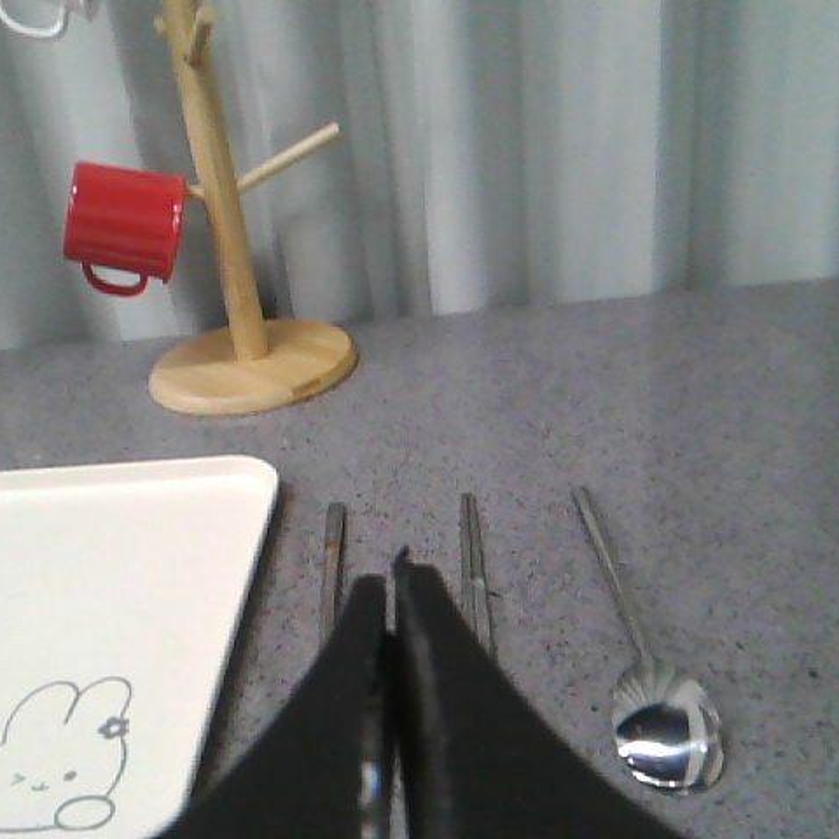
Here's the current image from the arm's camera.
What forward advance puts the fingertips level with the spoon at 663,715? 0.154 m.
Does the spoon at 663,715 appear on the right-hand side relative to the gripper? Yes.
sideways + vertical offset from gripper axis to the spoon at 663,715 Right: 0.097 m; down: 0.144 m.
